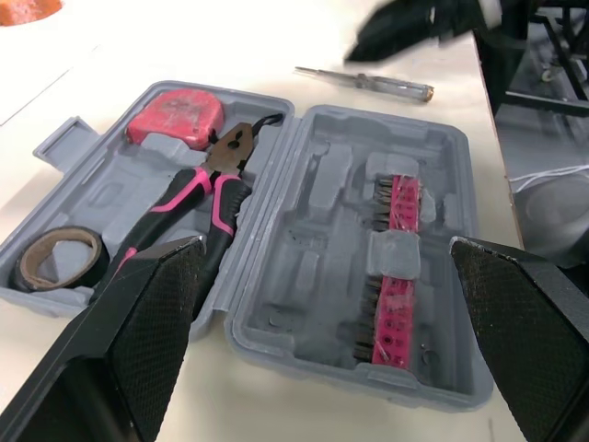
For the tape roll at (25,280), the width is 4.5 cm.
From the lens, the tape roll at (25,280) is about 18.2 cm away.
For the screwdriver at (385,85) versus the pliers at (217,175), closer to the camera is the pliers.
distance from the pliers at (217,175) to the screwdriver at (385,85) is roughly 19.2 cm
